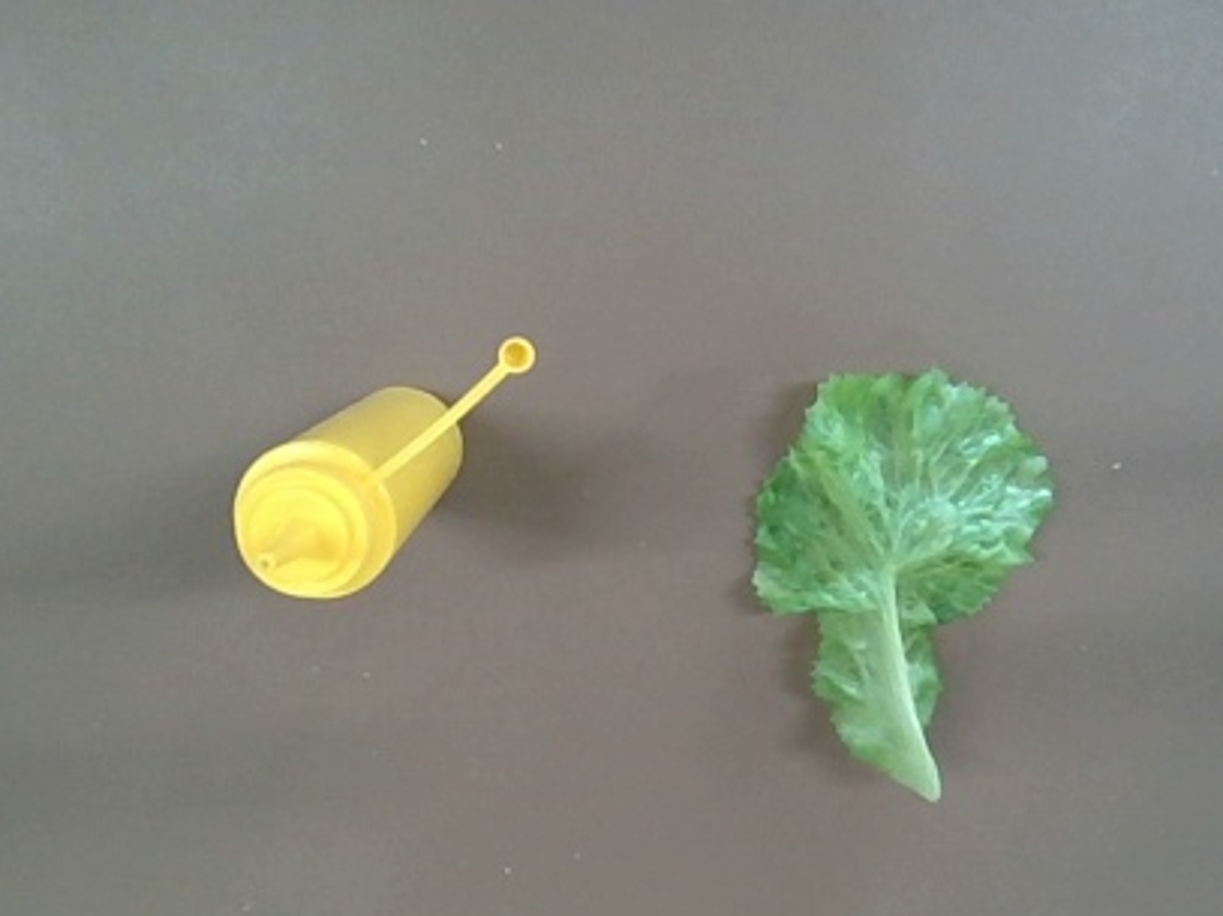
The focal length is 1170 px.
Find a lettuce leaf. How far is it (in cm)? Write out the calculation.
Location: (908, 497)
Edges: (827, 700), (951, 378)
Size in the image = √((951 - 827)² + (700 - 378)²) = 345 px
Physical size ≈ 13.8 cm
Distance from the camera = focal length · physical size / size in the image = 1170 · 13.8 / 345 = 46.8 cm
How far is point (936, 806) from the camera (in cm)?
51.8
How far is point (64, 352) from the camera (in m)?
0.458
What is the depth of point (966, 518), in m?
0.463
